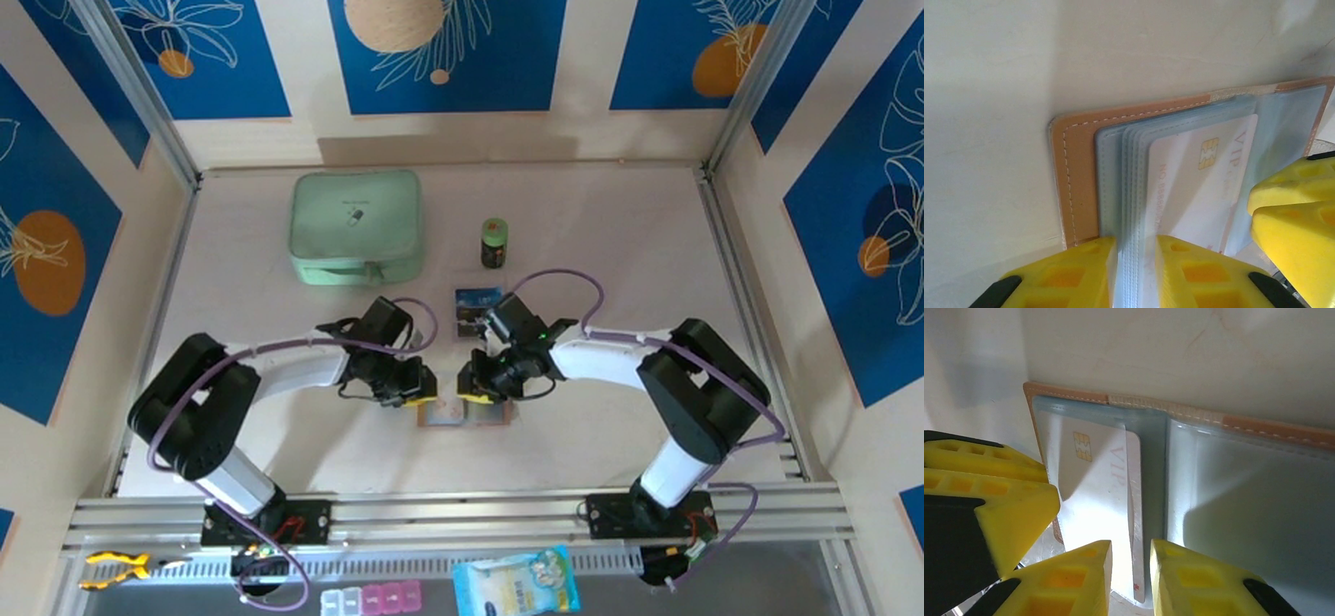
Is the white card located at <1097, 482> inside 3 in of the manipulator's finger tips? Answer in JSON.
Answer:
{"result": true}
